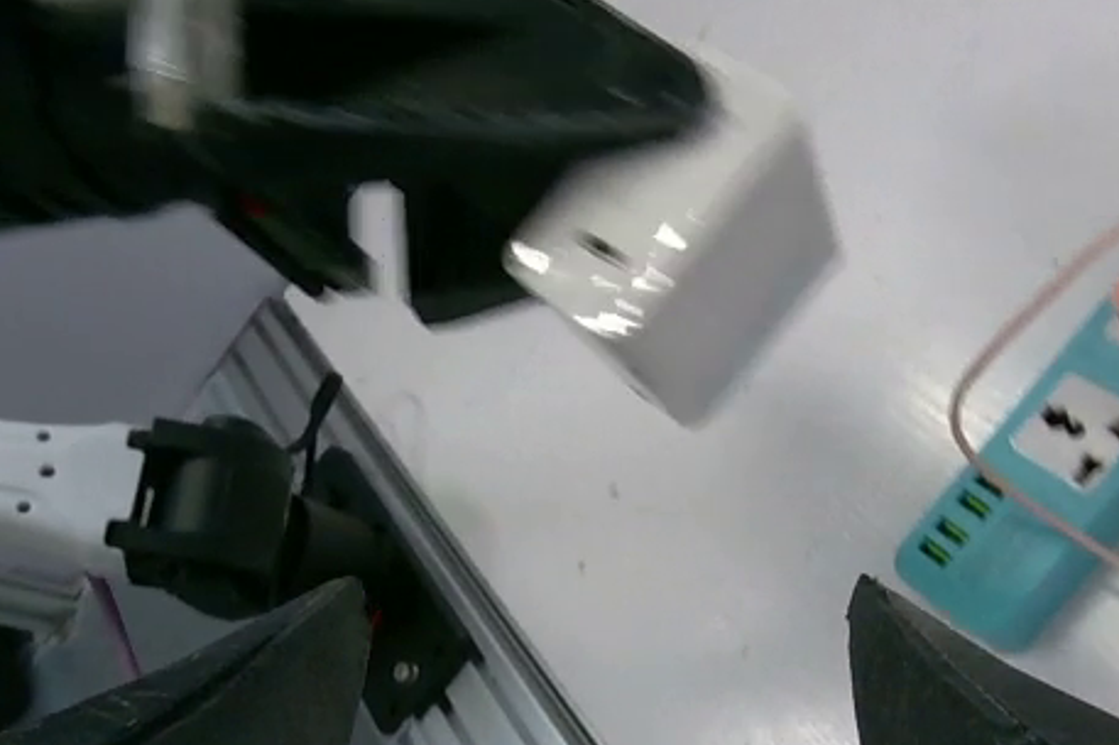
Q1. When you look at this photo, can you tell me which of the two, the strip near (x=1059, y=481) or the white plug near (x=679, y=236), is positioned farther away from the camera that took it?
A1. the strip

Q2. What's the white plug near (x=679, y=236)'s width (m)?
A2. 0.053m

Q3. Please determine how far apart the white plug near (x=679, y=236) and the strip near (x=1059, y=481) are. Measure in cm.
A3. 21.7cm

